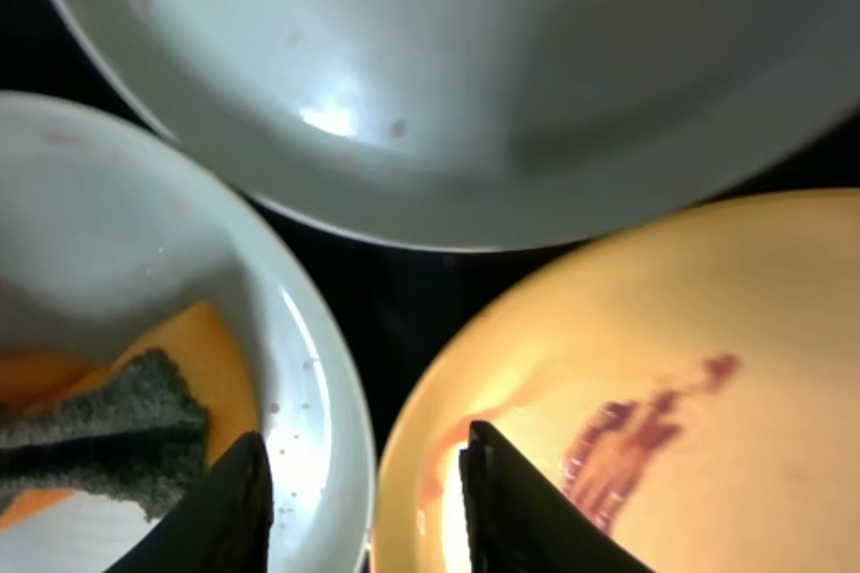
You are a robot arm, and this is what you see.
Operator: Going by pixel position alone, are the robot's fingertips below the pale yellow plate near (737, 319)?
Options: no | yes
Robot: yes
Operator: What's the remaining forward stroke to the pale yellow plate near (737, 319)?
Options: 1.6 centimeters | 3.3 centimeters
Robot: 3.3 centimeters
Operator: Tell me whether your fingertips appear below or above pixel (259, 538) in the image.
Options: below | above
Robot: above
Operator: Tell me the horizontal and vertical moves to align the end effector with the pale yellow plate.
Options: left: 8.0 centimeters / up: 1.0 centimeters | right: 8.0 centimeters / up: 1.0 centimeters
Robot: right: 8.0 centimeters / up: 1.0 centimeters
